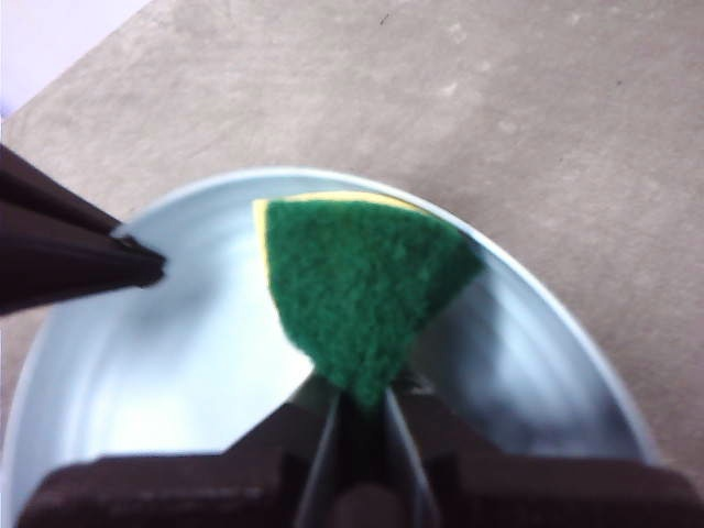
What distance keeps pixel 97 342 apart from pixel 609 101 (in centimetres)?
37.2

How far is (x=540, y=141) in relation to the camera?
370 mm

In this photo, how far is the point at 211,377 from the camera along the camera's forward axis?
180mm

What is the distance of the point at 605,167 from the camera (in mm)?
344

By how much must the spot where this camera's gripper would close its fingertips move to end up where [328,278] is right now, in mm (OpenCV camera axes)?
(-7, -22, -23)

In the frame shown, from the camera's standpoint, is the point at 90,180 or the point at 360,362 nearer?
the point at 360,362

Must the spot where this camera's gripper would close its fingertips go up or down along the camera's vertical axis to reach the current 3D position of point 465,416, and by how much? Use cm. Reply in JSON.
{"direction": "down", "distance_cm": 2.2}

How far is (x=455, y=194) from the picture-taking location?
36.4 centimetres

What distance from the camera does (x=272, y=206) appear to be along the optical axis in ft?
0.391

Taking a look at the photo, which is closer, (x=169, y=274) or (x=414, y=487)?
(x=414, y=487)

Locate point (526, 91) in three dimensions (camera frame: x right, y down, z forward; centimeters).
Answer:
(13.3, -13.7, 39.9)

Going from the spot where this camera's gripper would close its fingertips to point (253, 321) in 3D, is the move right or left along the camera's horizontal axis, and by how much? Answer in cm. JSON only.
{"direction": "left", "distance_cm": 4.0}

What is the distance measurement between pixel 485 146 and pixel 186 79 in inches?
13.40

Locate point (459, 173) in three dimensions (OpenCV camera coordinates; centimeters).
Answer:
(7.4, -6.7, 37.4)

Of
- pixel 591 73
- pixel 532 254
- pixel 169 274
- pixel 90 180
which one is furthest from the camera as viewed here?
pixel 90 180

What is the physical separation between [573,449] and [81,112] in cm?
60.1

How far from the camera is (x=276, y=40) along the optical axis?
531 mm

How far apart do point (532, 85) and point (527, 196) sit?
0.368 feet

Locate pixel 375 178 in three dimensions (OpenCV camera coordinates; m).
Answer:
(0.012, -0.067, 0.392)

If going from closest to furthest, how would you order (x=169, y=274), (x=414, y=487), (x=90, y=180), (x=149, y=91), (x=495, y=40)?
1. (x=414, y=487)
2. (x=169, y=274)
3. (x=495, y=40)
4. (x=90, y=180)
5. (x=149, y=91)

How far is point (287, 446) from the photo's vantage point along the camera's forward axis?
0.269ft

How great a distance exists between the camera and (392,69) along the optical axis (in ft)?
1.495

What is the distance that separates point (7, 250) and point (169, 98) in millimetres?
465

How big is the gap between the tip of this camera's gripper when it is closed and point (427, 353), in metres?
0.033

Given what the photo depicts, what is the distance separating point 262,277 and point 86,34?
1.979 ft

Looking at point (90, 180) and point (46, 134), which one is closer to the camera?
point (90, 180)

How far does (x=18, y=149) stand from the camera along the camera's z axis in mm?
552
